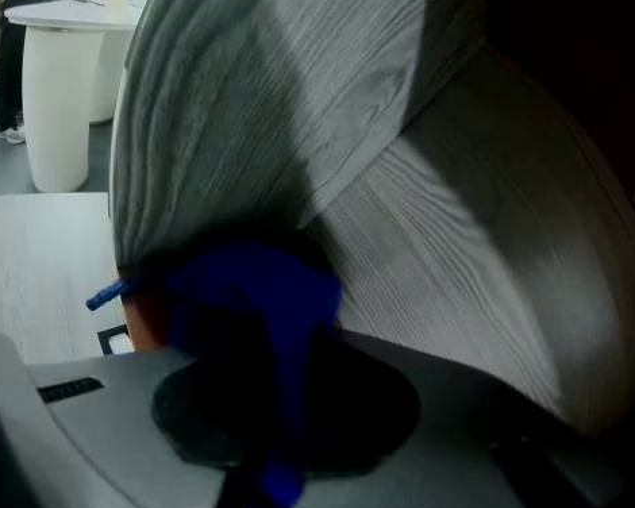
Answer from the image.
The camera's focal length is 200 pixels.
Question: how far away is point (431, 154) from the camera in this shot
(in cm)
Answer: About 10.6 cm from the camera.

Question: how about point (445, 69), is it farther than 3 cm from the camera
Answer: Yep

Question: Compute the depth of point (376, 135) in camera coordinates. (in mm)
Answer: I'd estimate 103 mm.

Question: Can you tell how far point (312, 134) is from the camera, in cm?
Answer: 7.9 cm, roughly.

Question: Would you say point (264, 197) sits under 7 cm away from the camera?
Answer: Nope

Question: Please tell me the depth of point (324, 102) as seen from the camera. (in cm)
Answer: I'd estimate 6.6 cm.

